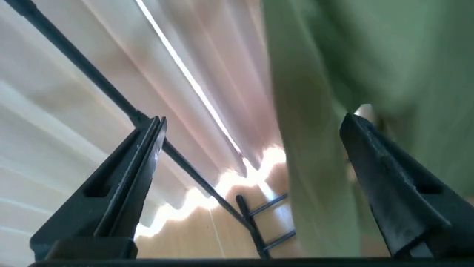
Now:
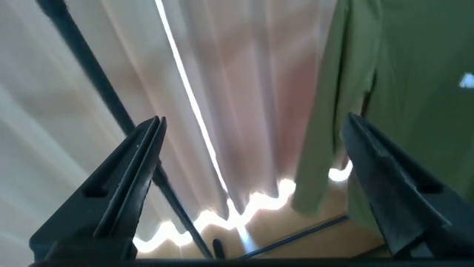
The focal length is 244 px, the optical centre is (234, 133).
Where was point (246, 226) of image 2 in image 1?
[266, 181]
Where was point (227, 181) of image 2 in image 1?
[238, 142]
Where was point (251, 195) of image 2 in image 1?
[264, 151]
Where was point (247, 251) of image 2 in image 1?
[269, 200]
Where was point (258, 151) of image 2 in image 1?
[261, 108]
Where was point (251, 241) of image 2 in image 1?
[272, 192]
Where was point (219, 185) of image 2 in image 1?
[232, 147]
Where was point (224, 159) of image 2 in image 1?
[230, 123]
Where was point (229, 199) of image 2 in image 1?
[244, 158]
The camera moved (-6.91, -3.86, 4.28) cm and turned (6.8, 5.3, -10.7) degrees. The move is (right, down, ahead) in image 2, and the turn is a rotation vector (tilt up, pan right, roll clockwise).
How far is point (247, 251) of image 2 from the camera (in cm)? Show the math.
In image 1: (269, 200)
Lens distortion: small
Without the rotation = (269, 200) rotated by (-6.8, -5.3, 10.7) degrees = (231, 235)
Disparity in x = 231 - 247 = -16 px
Pixels from centre = 231 - 234 = -3 px
Depth = (focal length * move right - pixels from centre * move ahead) / disparity = (244 * (-6.91) - (-3) * 4.28) / (-16) = (-1686.04 - (-12.84)) / (-16) = -1673.2 / (-16) = 104.6 cm
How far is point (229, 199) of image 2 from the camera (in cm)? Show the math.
In image 1: (244, 158)
Lens distortion: small
Without the rotation = (244, 158) rotated by (-6.8, -5.3, 10.7) degrees = (214, 187)
Disparity in x = 214 - 229 = -15 px
Pixels from centre = 214 - 234 = -20 px
Depth = (focal length * move right - pixels from centre * move ahead) / disparity = (244 * (-6.91) - (-20) * 4.28) / (-15) = (-1686.04 - (-85.6)) / (-15) = -1600.44 / (-15) = 106.7 cm
